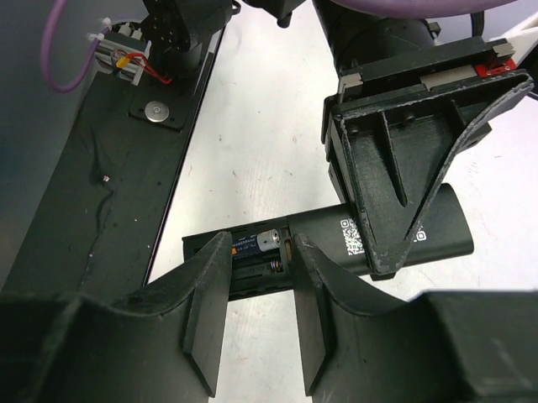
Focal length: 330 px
Asked to hand over the left-hand one of the two as seen in the picture, which would you give, the remote at (x=442, y=224) or the spring at (x=273, y=266)? The spring.
If the spring at (x=273, y=266) were turned to face the remote at (x=442, y=224), would it be facing to the left or right in the photo? Right.
